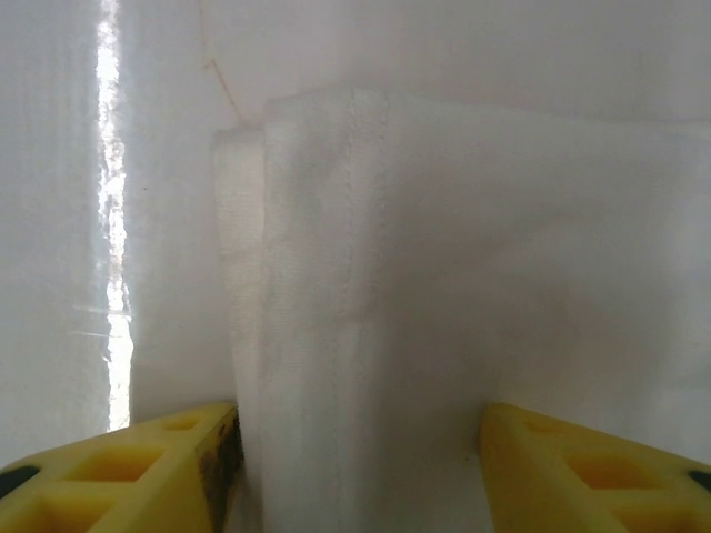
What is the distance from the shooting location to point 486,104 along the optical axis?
0.307 feet

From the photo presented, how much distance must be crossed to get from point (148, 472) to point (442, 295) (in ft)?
0.207

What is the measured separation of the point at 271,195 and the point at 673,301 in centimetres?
9.6

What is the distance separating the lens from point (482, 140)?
9.0 centimetres

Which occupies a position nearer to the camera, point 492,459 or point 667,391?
point 492,459

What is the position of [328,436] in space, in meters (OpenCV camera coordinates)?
(-0.005, 0.034, 0.088)

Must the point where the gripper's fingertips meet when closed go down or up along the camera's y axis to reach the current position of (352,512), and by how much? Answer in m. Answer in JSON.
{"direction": "down", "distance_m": 0.018}

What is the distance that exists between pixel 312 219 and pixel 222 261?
2.0cm

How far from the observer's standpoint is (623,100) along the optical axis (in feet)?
0.325

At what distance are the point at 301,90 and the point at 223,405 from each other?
66 mm

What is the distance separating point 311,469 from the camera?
0.286 ft

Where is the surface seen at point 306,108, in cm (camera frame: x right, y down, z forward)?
(-0.9, -3.0, 8.3)

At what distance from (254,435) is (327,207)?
0.159ft

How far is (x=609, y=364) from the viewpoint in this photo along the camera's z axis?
4.06 inches

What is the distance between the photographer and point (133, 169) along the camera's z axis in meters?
0.087

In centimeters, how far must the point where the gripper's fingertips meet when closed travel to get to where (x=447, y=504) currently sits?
3.1

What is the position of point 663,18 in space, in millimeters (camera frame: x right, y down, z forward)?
(70, -56, 98)

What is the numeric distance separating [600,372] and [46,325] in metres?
0.123

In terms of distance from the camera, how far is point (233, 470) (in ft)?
0.296

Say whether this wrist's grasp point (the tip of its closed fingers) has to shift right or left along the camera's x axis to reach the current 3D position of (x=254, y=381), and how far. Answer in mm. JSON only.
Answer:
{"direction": "left", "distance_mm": 21}

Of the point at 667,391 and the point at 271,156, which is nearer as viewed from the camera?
the point at 271,156

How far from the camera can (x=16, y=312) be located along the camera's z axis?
8.7 centimetres

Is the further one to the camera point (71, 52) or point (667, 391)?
point (667, 391)

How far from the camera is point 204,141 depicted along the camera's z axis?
8.8cm

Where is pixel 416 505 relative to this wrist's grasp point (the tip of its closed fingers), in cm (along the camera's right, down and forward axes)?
(1.3, 2.1, 0.6)
